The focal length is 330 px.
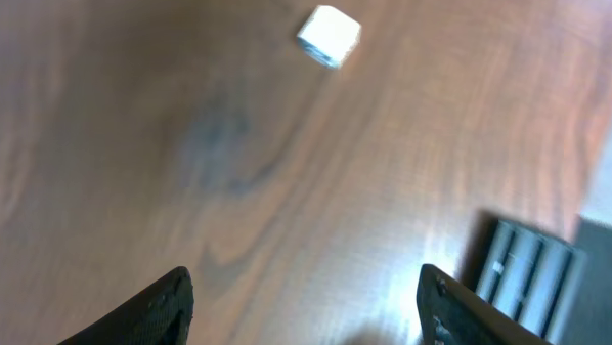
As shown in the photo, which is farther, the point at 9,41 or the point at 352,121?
the point at 9,41

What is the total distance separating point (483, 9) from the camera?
0.272m

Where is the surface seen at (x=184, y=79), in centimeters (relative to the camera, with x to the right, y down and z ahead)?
(-10.6, -8.1, 28.8)

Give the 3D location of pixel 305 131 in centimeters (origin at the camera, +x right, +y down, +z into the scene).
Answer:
(-0.1, -3.4, 27.6)

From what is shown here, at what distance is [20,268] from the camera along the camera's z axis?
0.941 ft

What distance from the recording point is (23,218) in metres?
0.290

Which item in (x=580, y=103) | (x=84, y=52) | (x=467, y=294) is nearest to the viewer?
(x=467, y=294)

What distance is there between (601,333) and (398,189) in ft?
0.586

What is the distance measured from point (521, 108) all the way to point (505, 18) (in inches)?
2.92

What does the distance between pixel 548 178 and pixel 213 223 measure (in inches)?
10.57

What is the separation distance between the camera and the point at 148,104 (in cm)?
28.8

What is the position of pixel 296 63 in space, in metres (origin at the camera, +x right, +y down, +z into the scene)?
(-0.008, -0.092, 0.281)

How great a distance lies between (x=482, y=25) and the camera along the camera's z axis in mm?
272

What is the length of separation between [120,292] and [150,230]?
59 mm

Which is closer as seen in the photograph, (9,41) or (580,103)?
(580,103)

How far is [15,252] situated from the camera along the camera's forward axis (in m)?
0.288

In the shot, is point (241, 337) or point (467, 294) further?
point (241, 337)

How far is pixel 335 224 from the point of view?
26.9cm

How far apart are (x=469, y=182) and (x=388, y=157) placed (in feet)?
0.216

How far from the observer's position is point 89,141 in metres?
0.291

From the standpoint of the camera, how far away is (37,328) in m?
0.282

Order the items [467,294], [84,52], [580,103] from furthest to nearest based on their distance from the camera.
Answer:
[84,52]
[580,103]
[467,294]

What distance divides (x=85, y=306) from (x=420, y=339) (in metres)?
0.280
